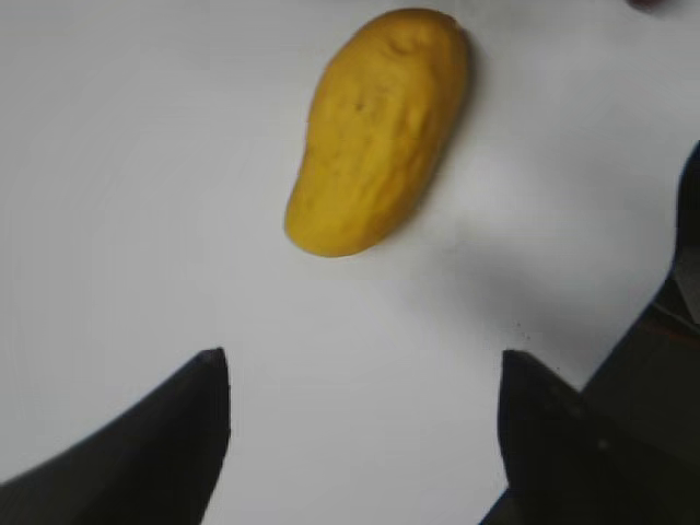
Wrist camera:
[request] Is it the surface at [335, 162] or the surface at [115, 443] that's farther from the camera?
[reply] The surface at [335, 162].
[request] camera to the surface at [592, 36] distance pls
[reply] Approximately 25.1 cm.
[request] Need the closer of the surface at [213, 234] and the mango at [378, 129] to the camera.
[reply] The mango at [378, 129].
